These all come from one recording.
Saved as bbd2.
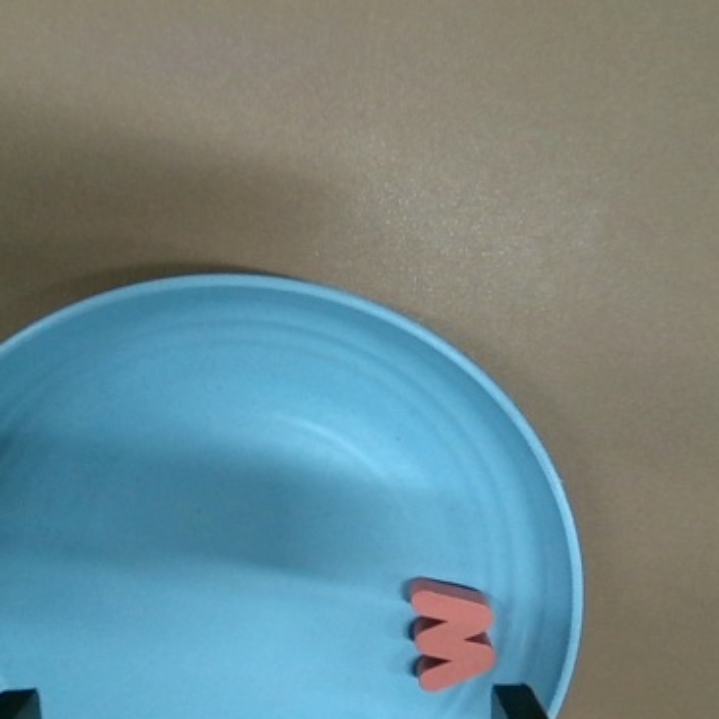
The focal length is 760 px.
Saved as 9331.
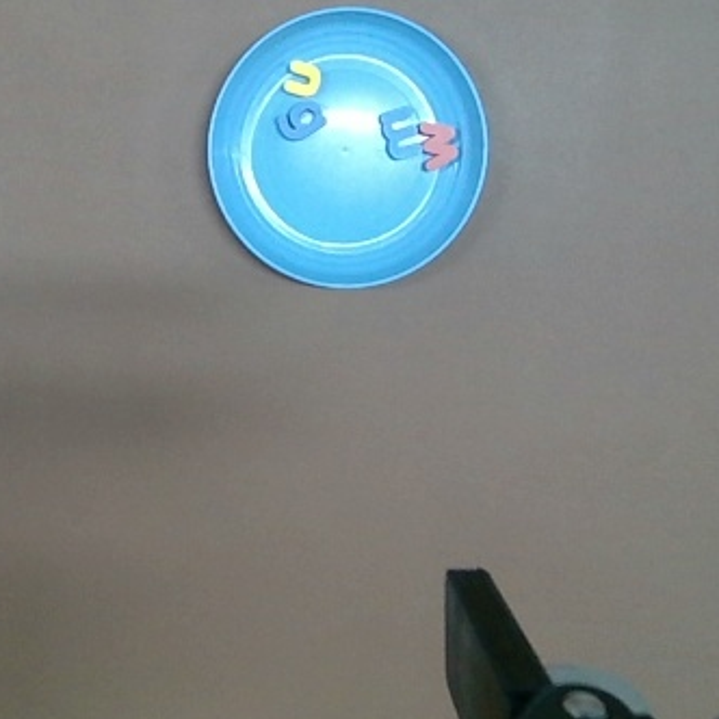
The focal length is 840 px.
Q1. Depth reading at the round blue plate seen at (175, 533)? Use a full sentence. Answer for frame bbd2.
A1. From where the picture was taken, the round blue plate seen at (175, 533) is about 225 mm away.

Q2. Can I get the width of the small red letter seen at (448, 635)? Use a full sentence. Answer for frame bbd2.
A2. The small red letter seen at (448, 635) is approximately 23 mm in width.

